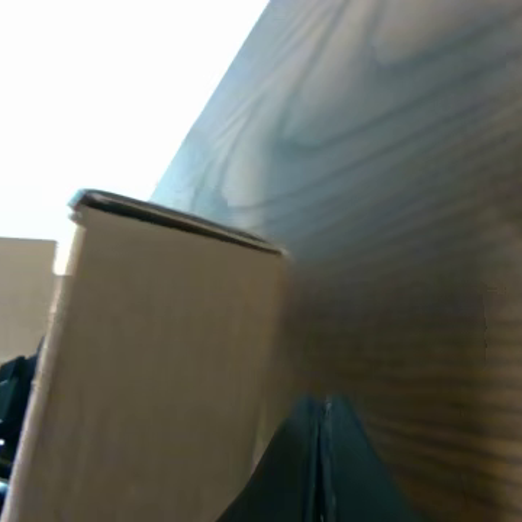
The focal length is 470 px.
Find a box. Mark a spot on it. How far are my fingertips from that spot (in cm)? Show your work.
Where the fingertips would meet: pixel (315, 431), depth: about 9.5 cm
Box: pixel (138, 440), depth: about 8.5 cm
Forward = object depth - fingertip depth = 8.5 - 9.5 = -1.0 cm
Right of the fingertips: about -3.2 cm
Down from the fingertips: about -0.2 cm
Straight-line distance = sqrt(forward^2 + right^2 + down^2) = sqrt((-1.0)^2 + (-3.2)^2 + (-0.2)^2) = 3.4 cm
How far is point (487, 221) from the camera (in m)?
0.143
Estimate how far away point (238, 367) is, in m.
0.099
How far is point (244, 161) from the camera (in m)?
0.330
